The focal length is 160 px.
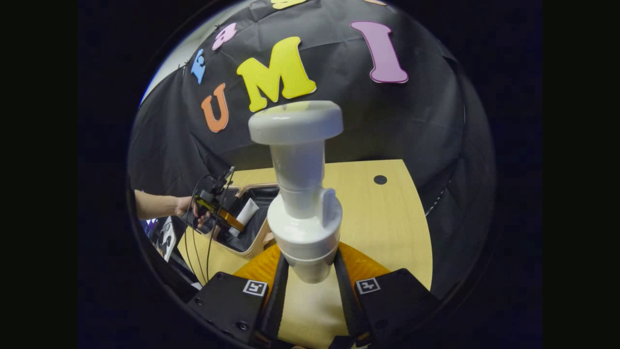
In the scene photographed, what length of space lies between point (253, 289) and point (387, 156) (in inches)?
31.42

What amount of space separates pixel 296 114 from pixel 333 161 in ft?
2.58

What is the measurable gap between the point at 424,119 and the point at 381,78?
27.7 cm

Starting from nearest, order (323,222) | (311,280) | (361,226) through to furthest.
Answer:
(323,222) < (311,280) < (361,226)

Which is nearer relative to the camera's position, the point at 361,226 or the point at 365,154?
the point at 361,226

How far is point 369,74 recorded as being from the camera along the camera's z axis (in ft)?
1.41

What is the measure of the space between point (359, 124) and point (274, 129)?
691mm

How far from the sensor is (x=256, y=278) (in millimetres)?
82

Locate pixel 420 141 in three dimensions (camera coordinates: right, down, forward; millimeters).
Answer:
(537, -256, 582)

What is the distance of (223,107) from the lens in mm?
719

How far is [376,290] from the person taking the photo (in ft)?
0.20

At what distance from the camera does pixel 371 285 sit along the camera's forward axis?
0.219ft

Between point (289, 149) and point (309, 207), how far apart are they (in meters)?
0.04

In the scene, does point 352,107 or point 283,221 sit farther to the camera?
point 352,107

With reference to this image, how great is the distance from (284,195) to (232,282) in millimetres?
66

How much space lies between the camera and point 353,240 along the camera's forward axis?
441 millimetres

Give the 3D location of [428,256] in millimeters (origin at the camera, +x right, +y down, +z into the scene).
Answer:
(345, 217, 313)

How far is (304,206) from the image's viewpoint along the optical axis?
0.08 meters

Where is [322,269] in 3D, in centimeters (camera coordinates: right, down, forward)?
(1.4, 7.8, 12.0)

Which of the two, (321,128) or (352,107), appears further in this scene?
(352,107)

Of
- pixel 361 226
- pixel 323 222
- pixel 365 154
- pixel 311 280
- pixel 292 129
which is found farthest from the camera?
pixel 365 154

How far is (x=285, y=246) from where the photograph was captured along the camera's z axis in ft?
0.30

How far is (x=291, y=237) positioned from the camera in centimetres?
8.4
